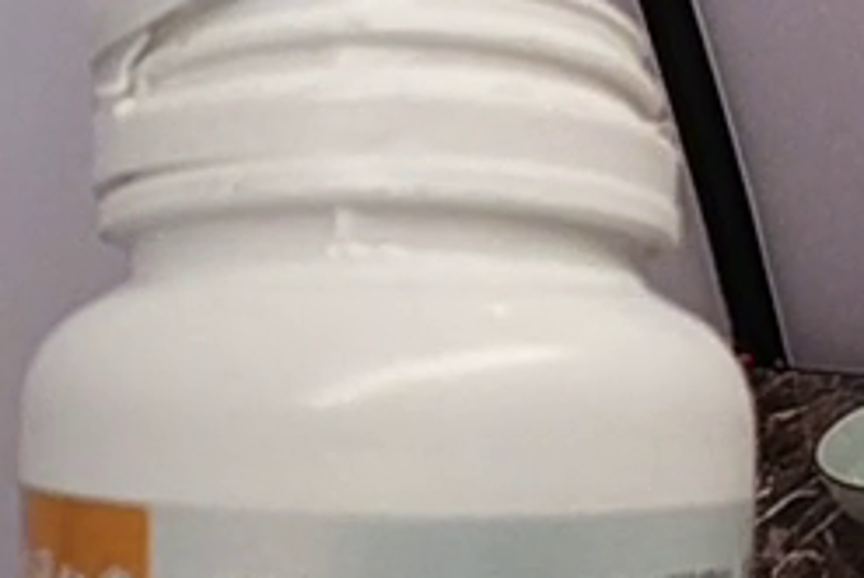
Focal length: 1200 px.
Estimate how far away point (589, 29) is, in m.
0.068
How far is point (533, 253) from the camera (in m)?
0.065
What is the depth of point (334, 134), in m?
0.064
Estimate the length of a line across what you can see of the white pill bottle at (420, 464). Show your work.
Real span ~ 4.3 cm
Opposite edges: (22, 464), (753, 464)
Span in pixels = 753 - 22 = 731 px
